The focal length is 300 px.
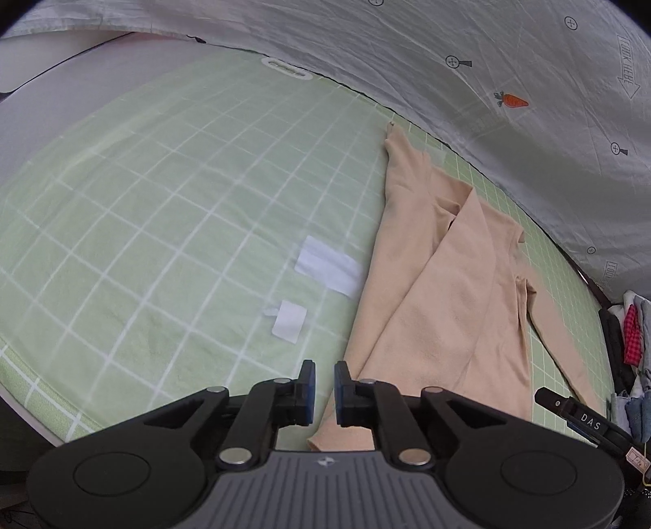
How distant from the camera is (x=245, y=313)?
209mm

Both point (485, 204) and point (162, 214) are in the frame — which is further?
point (485, 204)

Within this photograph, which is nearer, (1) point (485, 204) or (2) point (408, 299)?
(2) point (408, 299)

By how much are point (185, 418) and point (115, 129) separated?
0.313 metres

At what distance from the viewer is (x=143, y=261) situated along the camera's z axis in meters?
0.191

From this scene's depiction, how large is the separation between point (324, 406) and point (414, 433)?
143 mm

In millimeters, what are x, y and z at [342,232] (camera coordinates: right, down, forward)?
(18, -61, 285)

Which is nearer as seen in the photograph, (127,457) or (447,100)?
(127,457)

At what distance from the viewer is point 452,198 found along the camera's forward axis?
376 millimetres

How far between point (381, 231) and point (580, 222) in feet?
2.192

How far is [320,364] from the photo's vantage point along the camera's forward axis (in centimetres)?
21.6

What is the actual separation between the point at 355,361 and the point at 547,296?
18.32 inches

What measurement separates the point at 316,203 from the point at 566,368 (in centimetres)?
48.2

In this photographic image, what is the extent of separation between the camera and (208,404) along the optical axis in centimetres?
8.1

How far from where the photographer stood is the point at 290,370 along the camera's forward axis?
204mm

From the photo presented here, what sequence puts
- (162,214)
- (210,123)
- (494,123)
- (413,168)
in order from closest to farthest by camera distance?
(162,214) → (210,123) → (413,168) → (494,123)

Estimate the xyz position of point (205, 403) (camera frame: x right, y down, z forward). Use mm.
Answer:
(-35, 31, 82)

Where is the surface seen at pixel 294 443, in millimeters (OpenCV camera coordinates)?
(-19, 96, 182)

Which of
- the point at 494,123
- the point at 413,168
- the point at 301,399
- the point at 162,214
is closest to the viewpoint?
the point at 301,399

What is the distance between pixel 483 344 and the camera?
29.9cm

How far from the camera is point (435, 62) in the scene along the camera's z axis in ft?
1.406

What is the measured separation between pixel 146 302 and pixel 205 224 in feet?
0.264

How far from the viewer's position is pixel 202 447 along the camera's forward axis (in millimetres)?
66
